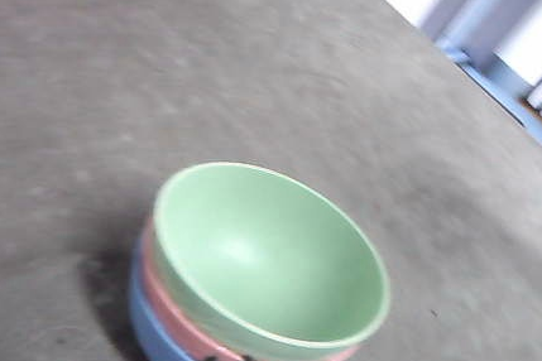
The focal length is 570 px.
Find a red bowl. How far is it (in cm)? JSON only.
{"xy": [182, 327], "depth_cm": 30.6}
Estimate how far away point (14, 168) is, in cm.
45.6
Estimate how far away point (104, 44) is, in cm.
60.8
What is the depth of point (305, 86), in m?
0.724
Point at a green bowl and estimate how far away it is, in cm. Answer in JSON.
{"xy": [265, 253], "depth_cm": 42.6}
